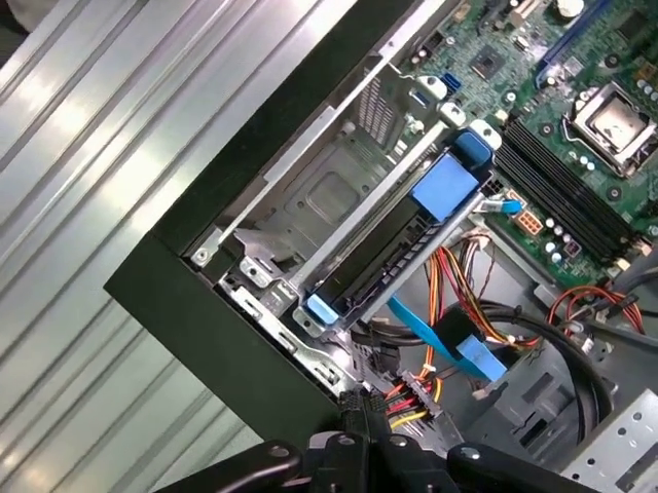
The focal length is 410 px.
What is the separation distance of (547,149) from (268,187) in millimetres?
253

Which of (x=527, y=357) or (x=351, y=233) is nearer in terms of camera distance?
(x=351, y=233)

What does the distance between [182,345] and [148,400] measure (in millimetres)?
229

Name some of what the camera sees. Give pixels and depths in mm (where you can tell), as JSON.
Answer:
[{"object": "flat blue data cable", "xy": [437, 340]}, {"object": "grey metal drive cage", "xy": [309, 196], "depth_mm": 358}]

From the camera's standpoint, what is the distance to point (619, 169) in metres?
0.330

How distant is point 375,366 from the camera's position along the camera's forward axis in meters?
0.305

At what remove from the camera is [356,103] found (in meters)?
0.289

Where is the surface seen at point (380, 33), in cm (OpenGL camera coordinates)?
(2.3, 9.8, -18.1)

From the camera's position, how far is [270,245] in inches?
10.49

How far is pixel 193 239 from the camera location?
0.188m

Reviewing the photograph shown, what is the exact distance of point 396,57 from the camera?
328 millimetres

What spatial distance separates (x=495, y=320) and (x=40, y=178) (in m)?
0.410

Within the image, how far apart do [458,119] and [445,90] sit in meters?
0.015

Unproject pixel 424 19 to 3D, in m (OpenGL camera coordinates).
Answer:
(0.044, 0.107, -0.186)

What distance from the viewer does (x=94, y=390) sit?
1.233ft

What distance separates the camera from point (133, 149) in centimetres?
36.5

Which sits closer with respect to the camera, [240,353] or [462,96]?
[240,353]

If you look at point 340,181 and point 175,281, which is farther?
point 340,181
